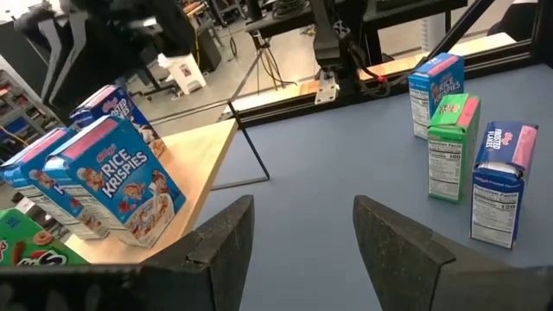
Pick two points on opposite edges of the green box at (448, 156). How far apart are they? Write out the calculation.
Physical size ≈ 13.6 cm
Opposite edges: (443, 199), (457, 94)
Size in pixels = √((457 - 443)² + (199 - 94)²) = 106 px
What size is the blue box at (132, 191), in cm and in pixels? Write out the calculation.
Physical size ≈ 13.2 cm
Opposite edges: (76, 134), (166, 225)
Size in pixels = √((166 - 76)² + (225 - 134)²) = 128 px
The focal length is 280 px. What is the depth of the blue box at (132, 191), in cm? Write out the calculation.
Distance = focal length × physical size / size in pixels = 280 × 13.2 / 128 = 28.9 cm
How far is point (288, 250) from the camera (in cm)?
40.9
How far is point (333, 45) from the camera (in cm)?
56.4
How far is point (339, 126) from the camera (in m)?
0.60
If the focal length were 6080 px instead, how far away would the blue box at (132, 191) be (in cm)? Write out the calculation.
Distance = focal length × physical size / size in pixels = 6080 × 13.2 / 128 = 627.0 cm
